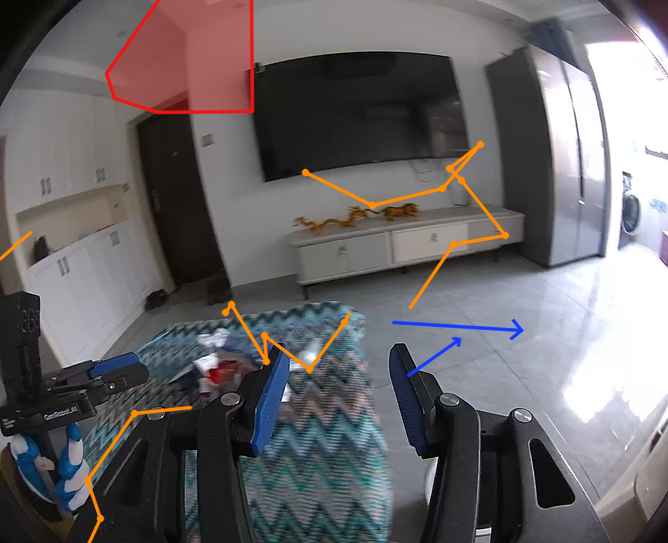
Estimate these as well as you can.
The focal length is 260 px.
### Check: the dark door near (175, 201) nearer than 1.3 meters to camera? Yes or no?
no

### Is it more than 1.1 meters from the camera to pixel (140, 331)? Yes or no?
yes

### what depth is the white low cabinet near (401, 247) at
Somewhere near 1.68 meters.

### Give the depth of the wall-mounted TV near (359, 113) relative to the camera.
Somewhere near 1.49 meters.

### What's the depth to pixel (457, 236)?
The depth is 1.68 meters.

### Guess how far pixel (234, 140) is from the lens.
It's 1.54 meters away.

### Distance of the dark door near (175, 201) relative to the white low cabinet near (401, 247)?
Roughly 2.28 meters in a straight line.

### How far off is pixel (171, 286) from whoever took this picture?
About 2.50 meters.

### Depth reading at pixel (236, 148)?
Looks like 1.57 meters.

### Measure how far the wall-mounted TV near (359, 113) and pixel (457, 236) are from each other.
About 1.11 meters, straight-line.

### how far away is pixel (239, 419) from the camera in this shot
0.07 meters from the camera.

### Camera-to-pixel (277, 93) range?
The camera is 1.37 meters from pixel (277, 93).

